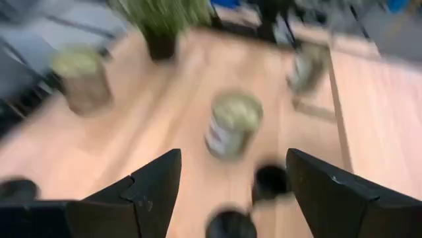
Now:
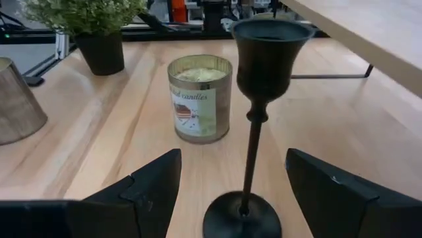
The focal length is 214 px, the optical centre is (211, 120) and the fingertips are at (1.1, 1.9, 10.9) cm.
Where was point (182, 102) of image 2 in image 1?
[216, 128]
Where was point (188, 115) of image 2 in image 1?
[217, 138]
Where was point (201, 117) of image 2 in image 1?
[227, 145]
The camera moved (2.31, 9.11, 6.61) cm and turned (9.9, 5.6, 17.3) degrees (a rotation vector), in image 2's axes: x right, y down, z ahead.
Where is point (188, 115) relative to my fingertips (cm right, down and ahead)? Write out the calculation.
In image 1: (217, 138)
Lens distortion: small
Corrected for the turn = (217, 138) rotated by (-9.9, -5.6, -17.3) degrees = (207, 176)
Shift in y = 176 - 115 = 61 px
Pixels from centre = 176 - 120 = 56 px
Depth = (focal length * move down - pixels from centre * move ahead) / shift = (214 * 9.11 - 56 * 6.61) / 61 = (1949.54 - 370.16) / 61 = 1579.38 / 61 = 25.9 cm
Right of the camera ≈ -2.9 cm
Down from the camera ≈ -0.7 cm
Offset = (right, down, depth) - fingertips = (-2.9, -0.7, 25.9) - (1.1, 1.9, 10.9) = (-4.0, -2.6, 15.0) cm
If I closed now, would that point be between the fingertips? no
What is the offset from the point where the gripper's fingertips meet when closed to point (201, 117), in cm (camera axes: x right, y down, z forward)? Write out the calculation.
In image 1: (227, 145)
Lens distortion: small
Corrected for the turn = (227, 145) rotated by (-9.9, -5.6, -17.3) degrees = (219, 180)
Shift in y = 180 - 117 = 63 px
Pixels from centre = 180 - 120 = 60 px
Depth = (focal length * move down - pixels from centre * move ahead) / shift = (214 * 9.11 - 60 * 6.61) / 63 = (1949.54 - 396.6) / 63 = 1552.94 / 63 = 24.6 cm
Right of the camera = (x - centre x) * depth / focal length = (201 - 211) * 24.6 / 214 = -1.1 cm
Down from the camera = (y - centre y) * depth / focal length = (117 - 120) * 24.6 / 214 = -0.3 cm
Offset = (right, down, depth) - fingertips = (-1.1, -0.3, 24.6) - (1.1, 1.9, 10.9) = (-2.2, -2.2, 13.7) cm
If I closed now, would that point be between the fingertips? no
